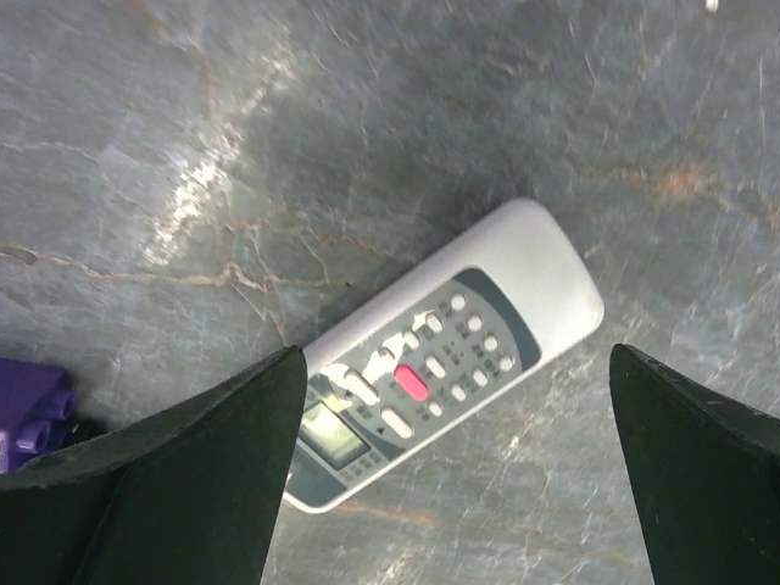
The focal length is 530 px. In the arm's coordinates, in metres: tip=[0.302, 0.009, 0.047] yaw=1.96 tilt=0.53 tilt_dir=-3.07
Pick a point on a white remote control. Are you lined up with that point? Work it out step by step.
White remote control: at (495, 305)
Where the gripper would land: (444, 328)
Error right in the picture: about 0.017 m
Error up in the picture: about 0.006 m
Picture right, in the arm's axes = (cos(yaw), sin(yaw)) = (cos(1.96), sin(1.96)) = (-0.379, 0.925)
Picture up, in the arm's axes = (-sin(yaw), cos(yaw)) = (-0.925, -0.379)
Move = error right * picture right + error up * picture up = 0.017 * (-0.379, 0.925) + 0.006 * (-0.925, -0.379) = (-0.012, 0.013) m
New position = tip + move = (0.302, 0.009) + (-0.012, 0.013) = (0.290, 0.022) m
Length of the move = sqrt((-0.012)^2 + 0.013^2) = 0.018 m
Lined up (within 0.02 m)? 0.018 < 0.02, so yes
